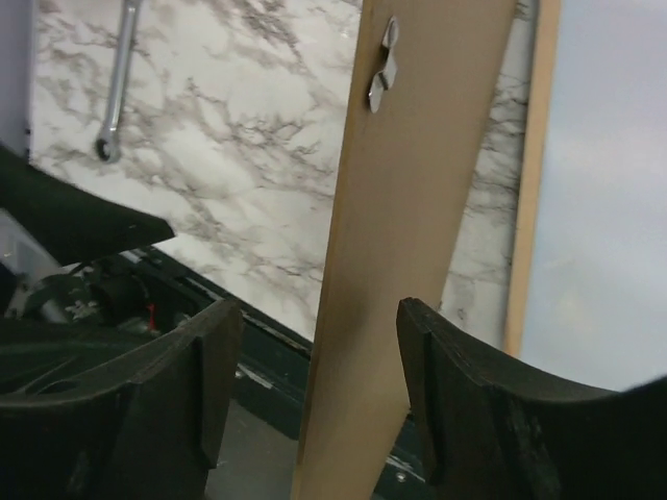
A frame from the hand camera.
[request] the depth at the surface at 8,136? Report lengths in inches.
[reply] around 23.6 in
[request] What is the distance between the metal wrench @ 117,78 and the surface at 222,222, measured point to point? Report lengths in inches.
[reply] around 8.3 in
[request] checking depth order, the surface at 63,391 or the metal wrench @ 117,78 nearer the camera?
[reply] the surface at 63,391
